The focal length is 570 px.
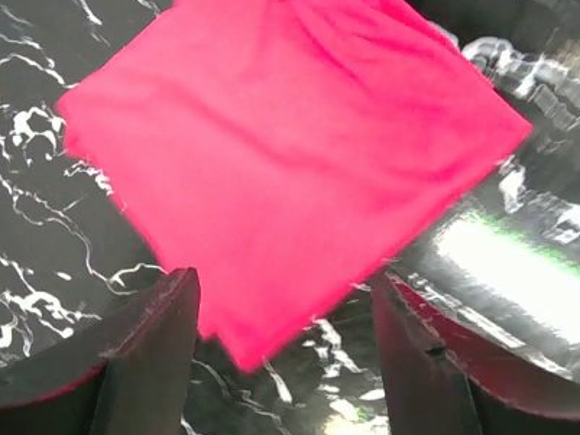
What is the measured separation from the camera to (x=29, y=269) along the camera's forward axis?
392 mm

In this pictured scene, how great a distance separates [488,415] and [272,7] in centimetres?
30.5

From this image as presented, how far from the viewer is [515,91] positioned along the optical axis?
1.062ft

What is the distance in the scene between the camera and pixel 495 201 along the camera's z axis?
320 mm

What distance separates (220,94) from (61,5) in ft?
0.543

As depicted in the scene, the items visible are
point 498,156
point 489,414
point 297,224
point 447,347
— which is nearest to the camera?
point 489,414

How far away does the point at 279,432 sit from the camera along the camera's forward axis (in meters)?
0.336

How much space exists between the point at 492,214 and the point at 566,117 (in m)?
0.068

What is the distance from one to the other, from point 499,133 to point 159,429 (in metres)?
0.243

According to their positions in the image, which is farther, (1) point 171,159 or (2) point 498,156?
(1) point 171,159

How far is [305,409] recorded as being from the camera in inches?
13.15

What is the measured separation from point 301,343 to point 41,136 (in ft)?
0.775

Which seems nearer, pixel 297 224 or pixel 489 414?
pixel 489 414

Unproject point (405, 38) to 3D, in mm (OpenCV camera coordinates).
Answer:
(62, -97, 303)

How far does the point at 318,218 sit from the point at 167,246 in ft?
0.318

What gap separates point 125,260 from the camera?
0.374 metres

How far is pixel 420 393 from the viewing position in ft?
0.338

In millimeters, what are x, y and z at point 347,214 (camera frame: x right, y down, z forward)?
(32, -2, 316)

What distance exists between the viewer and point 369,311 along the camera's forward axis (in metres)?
0.331

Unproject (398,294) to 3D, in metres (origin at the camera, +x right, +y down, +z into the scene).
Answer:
(0.025, 0.018, 0.130)

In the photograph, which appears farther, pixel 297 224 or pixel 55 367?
pixel 297 224

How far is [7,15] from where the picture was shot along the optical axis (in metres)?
0.421

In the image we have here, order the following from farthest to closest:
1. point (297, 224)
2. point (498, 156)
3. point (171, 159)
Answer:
point (171, 159) → point (297, 224) → point (498, 156)
